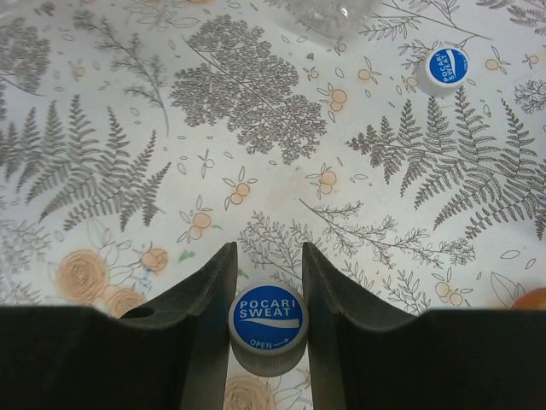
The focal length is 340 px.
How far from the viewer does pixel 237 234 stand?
0.236 meters

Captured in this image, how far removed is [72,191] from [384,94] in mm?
241

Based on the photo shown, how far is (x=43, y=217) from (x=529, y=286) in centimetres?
34.5

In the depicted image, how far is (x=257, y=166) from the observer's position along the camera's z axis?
0.240m

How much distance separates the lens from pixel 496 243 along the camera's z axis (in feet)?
0.719

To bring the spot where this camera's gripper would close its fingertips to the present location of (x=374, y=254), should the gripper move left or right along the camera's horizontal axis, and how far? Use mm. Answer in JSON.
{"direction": "right", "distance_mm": 69}

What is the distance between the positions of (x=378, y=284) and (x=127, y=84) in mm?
236

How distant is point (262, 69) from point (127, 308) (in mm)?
199

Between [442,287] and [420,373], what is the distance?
0.206m

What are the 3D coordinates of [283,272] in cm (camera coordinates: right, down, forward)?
(0.7, 4.3, 23.0)

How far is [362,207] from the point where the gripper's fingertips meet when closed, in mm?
104

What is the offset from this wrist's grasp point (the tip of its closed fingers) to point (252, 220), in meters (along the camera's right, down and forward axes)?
(-0.013, -0.011, 0.087)

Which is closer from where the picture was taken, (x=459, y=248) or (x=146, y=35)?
(x=459, y=248)

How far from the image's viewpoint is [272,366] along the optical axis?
0.113 m

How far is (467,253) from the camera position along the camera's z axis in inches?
8.68

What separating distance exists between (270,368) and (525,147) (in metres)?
0.226

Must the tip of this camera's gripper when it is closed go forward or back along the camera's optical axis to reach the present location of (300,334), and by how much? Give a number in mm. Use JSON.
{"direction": "back", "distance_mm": 37}

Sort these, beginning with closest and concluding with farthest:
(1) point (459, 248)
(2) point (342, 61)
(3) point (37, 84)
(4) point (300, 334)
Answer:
(4) point (300, 334) < (1) point (459, 248) < (2) point (342, 61) < (3) point (37, 84)

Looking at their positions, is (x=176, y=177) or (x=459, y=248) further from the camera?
(x=176, y=177)

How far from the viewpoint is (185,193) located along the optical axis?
243 millimetres

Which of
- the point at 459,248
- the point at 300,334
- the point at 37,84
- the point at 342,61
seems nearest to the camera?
the point at 300,334

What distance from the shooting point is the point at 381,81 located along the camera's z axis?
0.782 ft

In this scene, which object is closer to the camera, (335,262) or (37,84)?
(335,262)

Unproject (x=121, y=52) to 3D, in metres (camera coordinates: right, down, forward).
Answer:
(-0.119, -0.122, 0.260)

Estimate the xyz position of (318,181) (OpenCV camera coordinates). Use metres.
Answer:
(0.032, -0.019, 0.235)

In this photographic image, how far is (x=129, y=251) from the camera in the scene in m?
0.242

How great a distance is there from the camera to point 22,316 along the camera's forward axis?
0.112 ft
